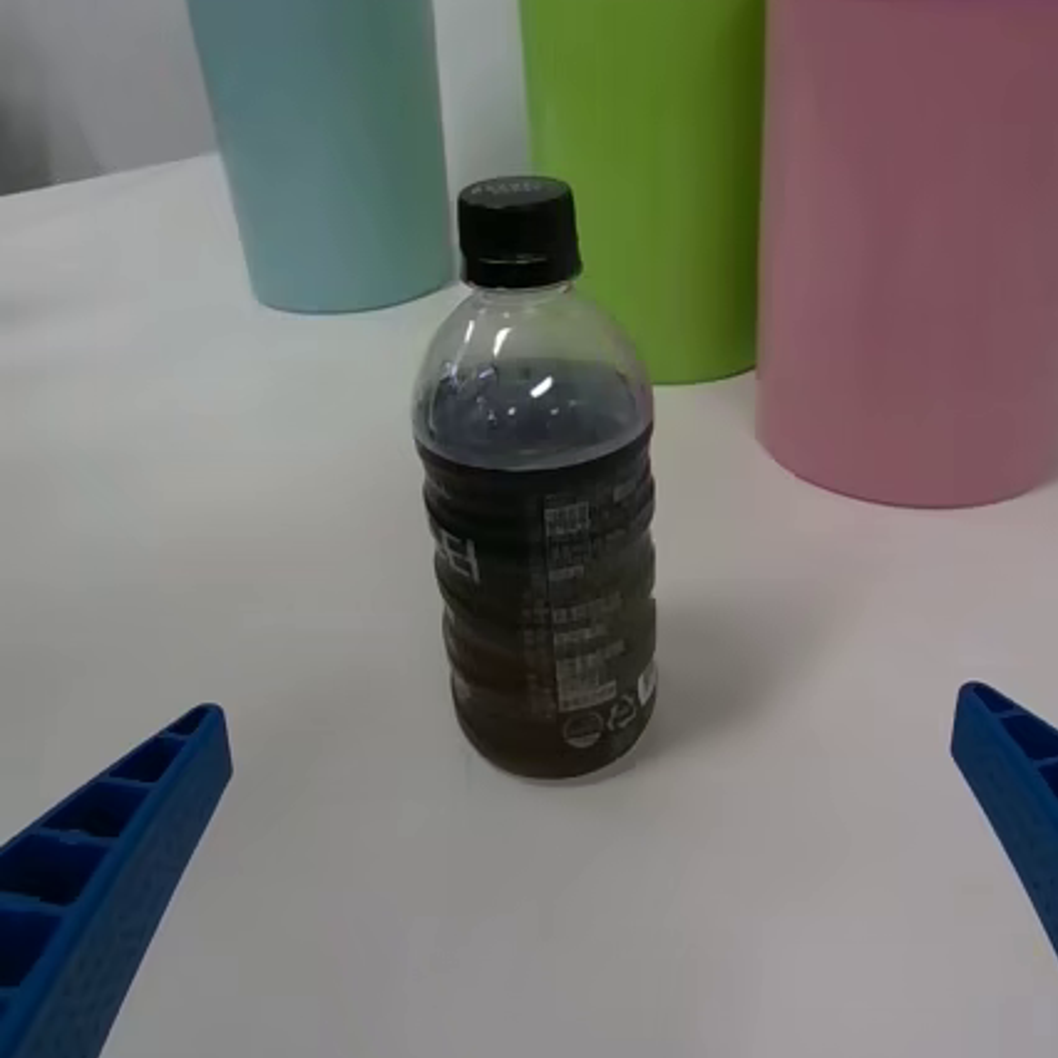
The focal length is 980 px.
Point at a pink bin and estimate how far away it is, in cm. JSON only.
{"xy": [942, 182], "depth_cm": 37.2}
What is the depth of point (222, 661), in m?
0.37
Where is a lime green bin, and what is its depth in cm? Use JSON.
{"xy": [651, 88], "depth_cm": 47.7}
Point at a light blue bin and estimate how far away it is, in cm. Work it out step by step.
Pixel: (324, 100)
Edge pixels: (220, 137), (441, 119)
Span in pixels = √((441 − 220)² + (137 − 119)²) = 222 px
Actual span ≈ 14.4 cm
Depth = focal length × actual span / span in pixels = 980 × 14.4 / 222 = 63.6 cm
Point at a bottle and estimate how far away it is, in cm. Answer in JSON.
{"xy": [532, 430], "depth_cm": 25.2}
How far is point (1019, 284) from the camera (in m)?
0.39
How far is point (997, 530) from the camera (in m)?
0.43
